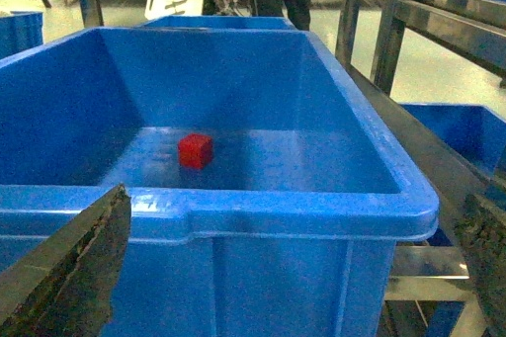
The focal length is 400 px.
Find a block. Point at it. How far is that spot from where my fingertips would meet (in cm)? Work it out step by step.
Where the fingertips would meet: at (295, 200), depth ≈ 10.1 cm
Block: at (195, 151), depth ≈ 53.8 cm
Forward = object depth - fingertip depth = 53.8 - 10.1 = 43.7 cm
Right of the fingertips ≈ -9.8 cm
Down from the fingertips ≈ 3.2 cm
Total distance = √(forward² + right² + down²) = √(43.7² + (-9.8)² + 3.2²) = 44.9 cm
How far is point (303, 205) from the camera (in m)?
0.183
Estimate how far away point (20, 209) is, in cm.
17.6
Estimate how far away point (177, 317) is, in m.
0.220
